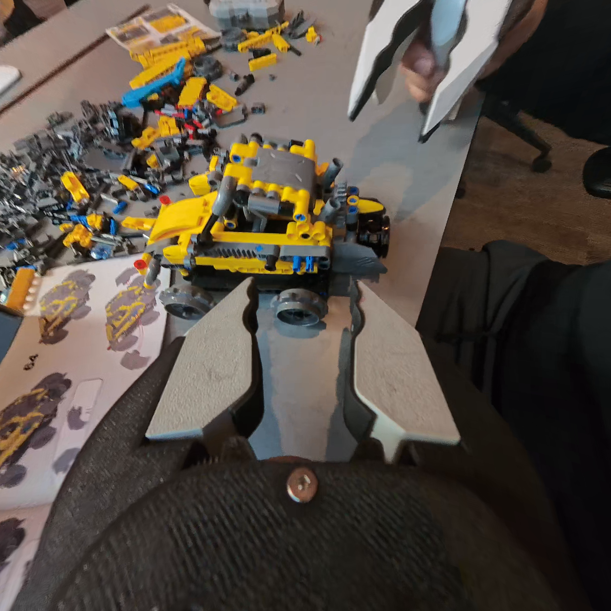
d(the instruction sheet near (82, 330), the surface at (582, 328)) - 387 millimeters
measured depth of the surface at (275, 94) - 323 millimeters
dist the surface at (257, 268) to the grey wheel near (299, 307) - 38 millimeters
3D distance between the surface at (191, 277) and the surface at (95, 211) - 157 millimeters
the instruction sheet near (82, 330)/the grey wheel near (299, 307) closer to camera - The grey wheel
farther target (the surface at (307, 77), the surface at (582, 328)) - The surface at (307, 77)
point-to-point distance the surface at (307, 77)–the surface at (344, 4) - 209 millimeters
